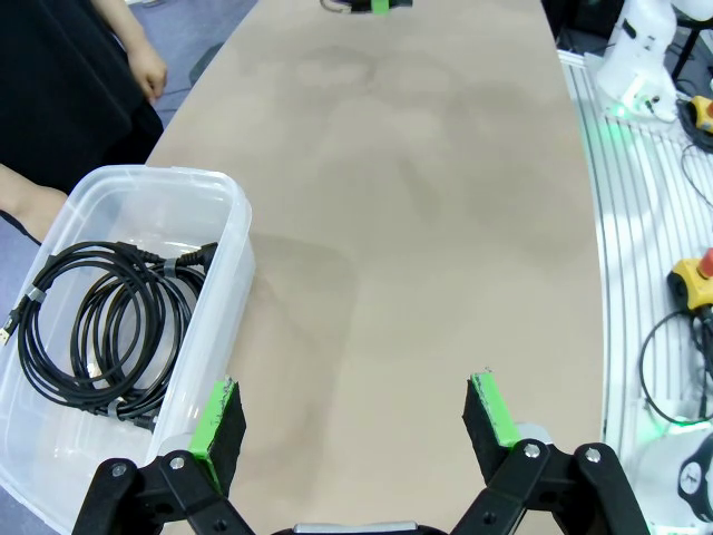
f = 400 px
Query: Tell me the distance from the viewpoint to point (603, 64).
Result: Maybe 71.1 cm.
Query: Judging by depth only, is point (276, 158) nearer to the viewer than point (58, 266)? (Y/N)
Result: N
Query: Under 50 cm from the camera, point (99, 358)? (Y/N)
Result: Y
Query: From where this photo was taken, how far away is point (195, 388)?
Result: Around 28.4 cm.
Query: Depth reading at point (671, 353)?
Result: Its depth is about 48.3 cm.
